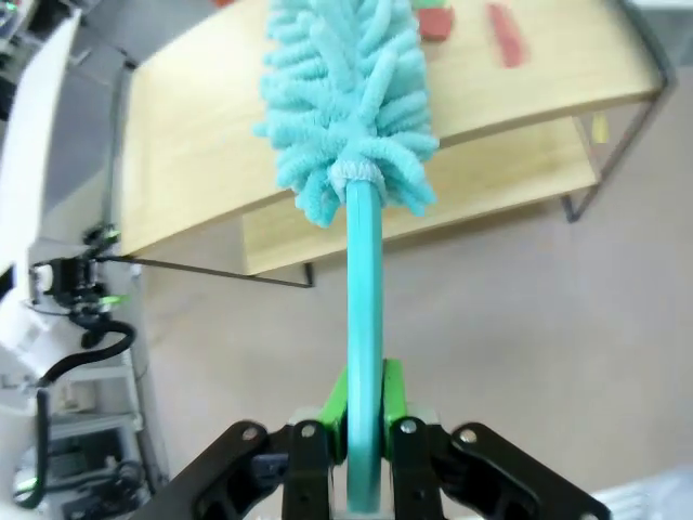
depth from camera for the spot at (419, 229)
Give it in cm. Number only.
38.9

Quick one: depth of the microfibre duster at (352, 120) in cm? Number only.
14.0

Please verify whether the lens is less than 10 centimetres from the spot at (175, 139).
no

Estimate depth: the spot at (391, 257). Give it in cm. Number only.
57.1

